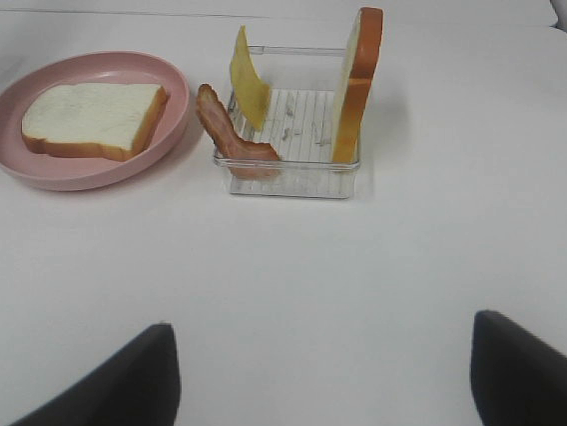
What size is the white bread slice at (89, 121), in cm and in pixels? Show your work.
Real span ≈ 13.6 cm
Endpoints: (22, 120), (156, 122)
Apparent span = √((156 − 22)² + (122 − 120)²) = 134 px
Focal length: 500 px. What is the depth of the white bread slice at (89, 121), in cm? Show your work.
Depth = focal length × real span ÷ apparent span = 500 × 13.6 ÷ 134 = 50.7 cm
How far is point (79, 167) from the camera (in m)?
0.49
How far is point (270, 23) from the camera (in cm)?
68.4
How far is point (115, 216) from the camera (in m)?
0.46
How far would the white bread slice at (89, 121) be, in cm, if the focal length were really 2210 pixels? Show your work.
Depth = focal length × real span ÷ apparent span = 2210 × 13.6 ÷ 134 = 224.3 cm
